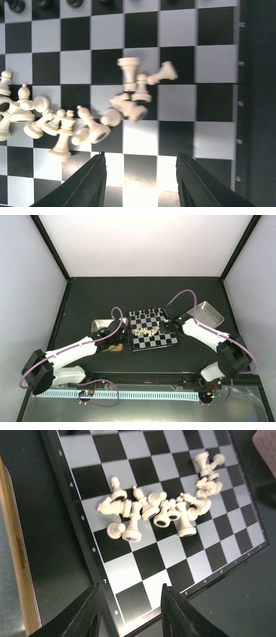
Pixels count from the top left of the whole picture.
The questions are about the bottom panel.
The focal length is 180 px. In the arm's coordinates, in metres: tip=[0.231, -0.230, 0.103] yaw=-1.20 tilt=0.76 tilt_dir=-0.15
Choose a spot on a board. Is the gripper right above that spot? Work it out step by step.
Board: pixel (135, 573)
Where the gripper would land: (96, 584)
Offset right in the image ≈ 0.039 m
Offset up in the image ≈ 0.009 m
Image right, in the arm's axes = (cos(yaw), sin(yaw)) = (cos(-1.20), sin(-1.20)) = (0.362, -0.932)
Image up, in the arm's axes = (-sin(yaw), cos(yaw)) = (0.932, 0.362)
Move = offset right * image right + offset up * image up = 0.039 * (0.362, -0.932) + 0.009 * (0.932, 0.362) = (0.023, -0.033) m
New position = tip + move = (0.231, -0.230) + (0.023, -0.033) = (0.254, -0.263) m
Distance to move = sqrt(0.023^2 + (-0.033)^2) = 0.040 m
Lined up (within 0.02 m)? 0.040 >= 0.02, so no
